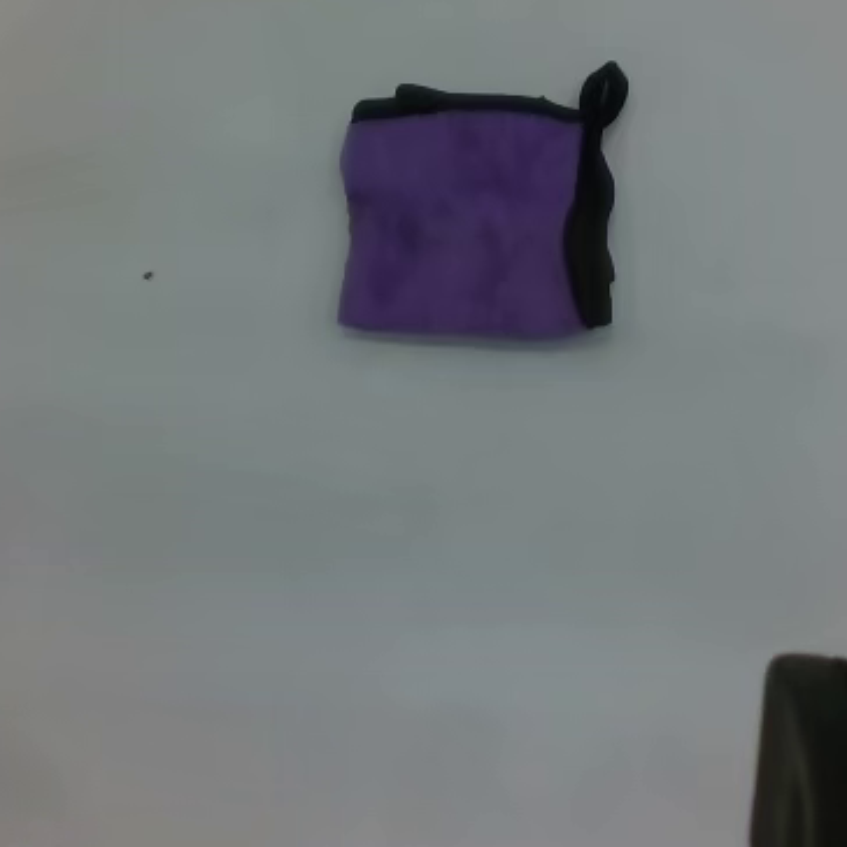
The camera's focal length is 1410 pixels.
The rag: how wide?
(A) 1.8 inches
(B) 2.8 inches
(C) 4.4 inches
C
what depth is the rag at
(A) 15.9 inches
(B) 22.9 inches
B
